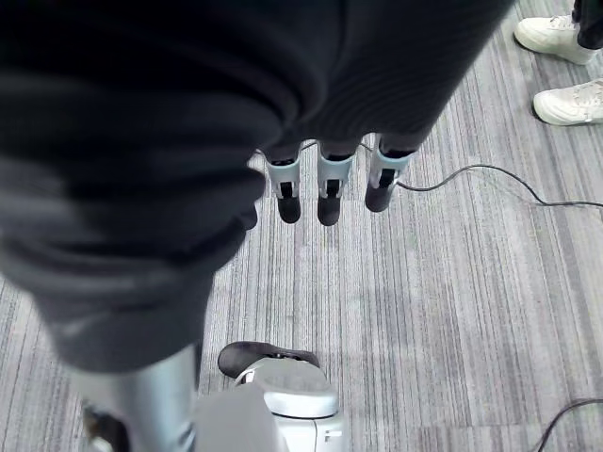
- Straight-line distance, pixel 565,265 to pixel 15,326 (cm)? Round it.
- Around 118 cm.
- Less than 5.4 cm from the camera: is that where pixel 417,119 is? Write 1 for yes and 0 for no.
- 0
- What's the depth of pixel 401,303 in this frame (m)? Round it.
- Roughly 0.64 m from the viewpoint.
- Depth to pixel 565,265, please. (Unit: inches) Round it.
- Roughly 26 in from the viewpoint.
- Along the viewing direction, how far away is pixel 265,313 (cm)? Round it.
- Around 62 cm.
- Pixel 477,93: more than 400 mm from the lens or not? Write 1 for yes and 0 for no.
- 1
